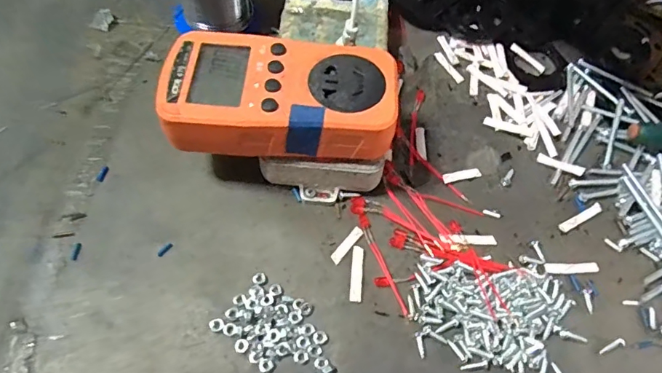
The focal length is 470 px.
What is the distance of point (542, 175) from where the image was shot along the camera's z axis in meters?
0.32

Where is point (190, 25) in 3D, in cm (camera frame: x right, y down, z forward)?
(-11.4, -13.0, 38.2)

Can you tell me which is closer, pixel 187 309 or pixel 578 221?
pixel 187 309

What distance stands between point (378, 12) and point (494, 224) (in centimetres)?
17.6

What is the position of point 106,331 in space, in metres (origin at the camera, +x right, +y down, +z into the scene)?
(-0.121, 0.078, 0.253)

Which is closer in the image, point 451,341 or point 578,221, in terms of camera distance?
point 451,341

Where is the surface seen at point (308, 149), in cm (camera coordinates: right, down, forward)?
(-1.2, -2.1, 26.4)

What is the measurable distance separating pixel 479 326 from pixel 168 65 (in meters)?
0.22

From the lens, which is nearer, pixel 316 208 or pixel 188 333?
pixel 188 333

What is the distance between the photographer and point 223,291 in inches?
10.47

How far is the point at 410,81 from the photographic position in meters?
0.36

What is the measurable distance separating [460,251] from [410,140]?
0.09 meters

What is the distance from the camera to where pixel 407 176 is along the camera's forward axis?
30.9cm

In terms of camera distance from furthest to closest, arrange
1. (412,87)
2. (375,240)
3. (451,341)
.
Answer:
(412,87), (375,240), (451,341)

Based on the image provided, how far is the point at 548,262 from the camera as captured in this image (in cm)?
28.1

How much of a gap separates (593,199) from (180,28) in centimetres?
33.1

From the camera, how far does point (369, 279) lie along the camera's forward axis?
10.63 inches

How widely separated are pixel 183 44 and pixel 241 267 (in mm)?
134

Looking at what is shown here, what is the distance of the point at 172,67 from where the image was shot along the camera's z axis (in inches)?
10.41

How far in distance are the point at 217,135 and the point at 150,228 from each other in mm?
79

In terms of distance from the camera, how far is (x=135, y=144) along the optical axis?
0.32m

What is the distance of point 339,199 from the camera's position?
0.978ft

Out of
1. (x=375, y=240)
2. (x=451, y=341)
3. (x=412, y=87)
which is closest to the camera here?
(x=451, y=341)
